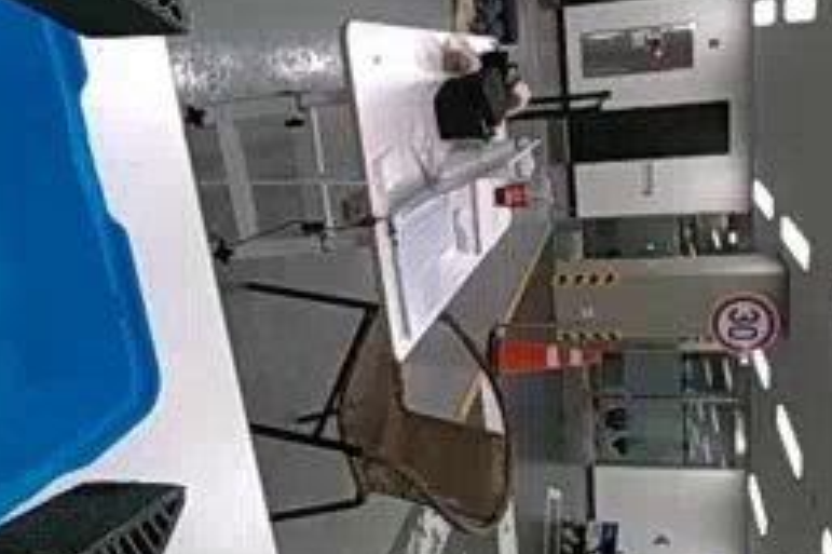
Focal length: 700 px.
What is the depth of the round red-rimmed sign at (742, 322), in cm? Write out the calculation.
Real size ≈ 45.2 cm
Edge pixels: (710, 322), (778, 322)
Size in pixels = 778 - 710 = 68 px
Depth = focal length × real size / size in pixels = 700 × 45.2 / 68 = 465.3 cm
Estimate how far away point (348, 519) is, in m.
2.757
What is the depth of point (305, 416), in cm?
236.4
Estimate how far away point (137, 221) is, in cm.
55.1
